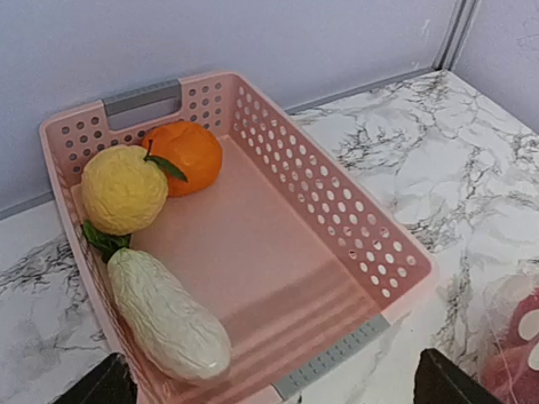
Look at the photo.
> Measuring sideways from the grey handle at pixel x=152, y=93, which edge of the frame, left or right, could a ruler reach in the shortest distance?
left
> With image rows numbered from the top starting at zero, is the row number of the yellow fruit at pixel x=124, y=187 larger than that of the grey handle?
yes
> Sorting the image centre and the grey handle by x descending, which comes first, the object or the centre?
the centre
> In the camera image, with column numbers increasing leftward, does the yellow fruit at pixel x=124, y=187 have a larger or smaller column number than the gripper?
larger
